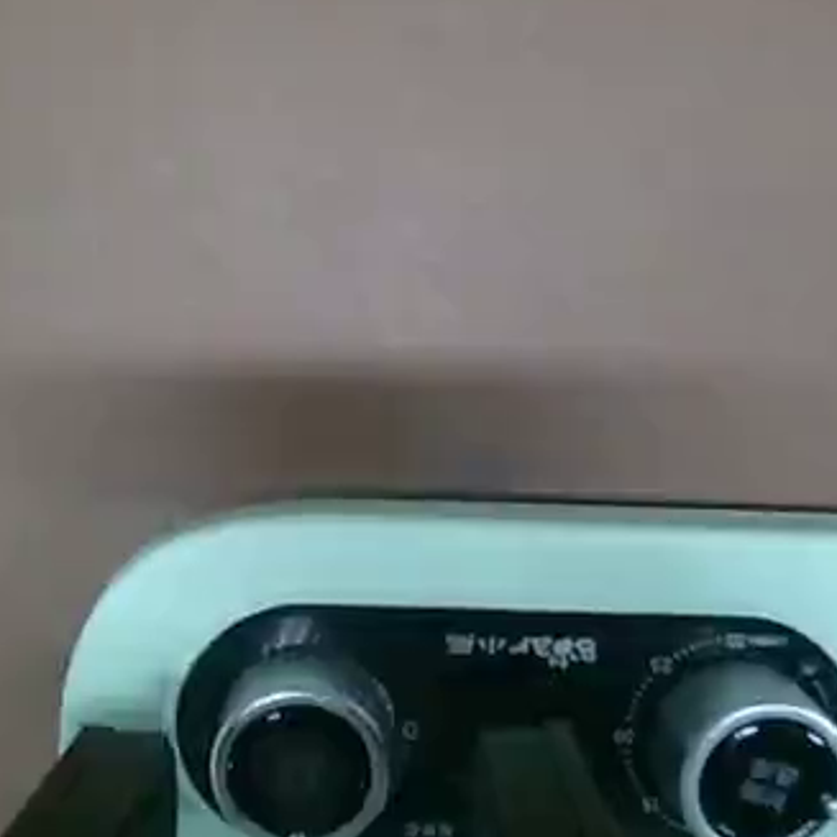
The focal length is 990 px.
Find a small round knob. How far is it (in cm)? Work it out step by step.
Pixel: (751, 761)
Edge pixels: (686, 823), (811, 698)
Span in pixels = √((811 - 686)² + (823 - 698)²) = 177 px
Actual span ≈ 3.2 cm
Distance from the camera = focal length × actual span / span in pixels = 990 × 3.2 / 177 = 17.9 cm
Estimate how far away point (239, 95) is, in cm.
23.2
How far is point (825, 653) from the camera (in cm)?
19.5
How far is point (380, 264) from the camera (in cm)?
23.8
